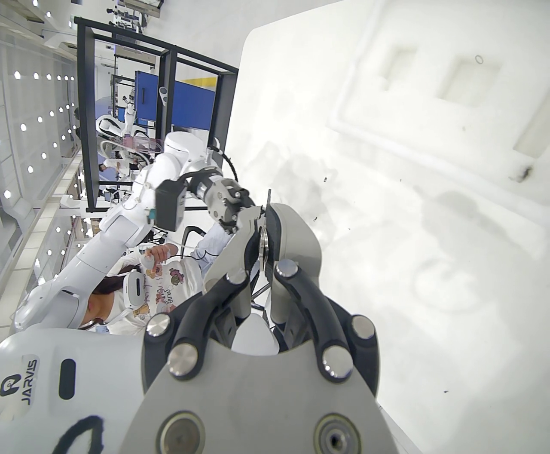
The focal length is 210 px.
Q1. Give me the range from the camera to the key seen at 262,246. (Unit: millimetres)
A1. 109 millimetres

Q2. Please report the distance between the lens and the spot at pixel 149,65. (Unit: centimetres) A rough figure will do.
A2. 439 centimetres

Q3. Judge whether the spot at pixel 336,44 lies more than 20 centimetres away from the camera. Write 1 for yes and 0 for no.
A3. 1

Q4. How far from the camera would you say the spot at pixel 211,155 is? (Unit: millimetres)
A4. 376 millimetres

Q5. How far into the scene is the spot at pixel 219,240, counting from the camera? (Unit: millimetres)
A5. 973 millimetres

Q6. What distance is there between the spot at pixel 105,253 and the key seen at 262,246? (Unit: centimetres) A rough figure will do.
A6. 57 centimetres

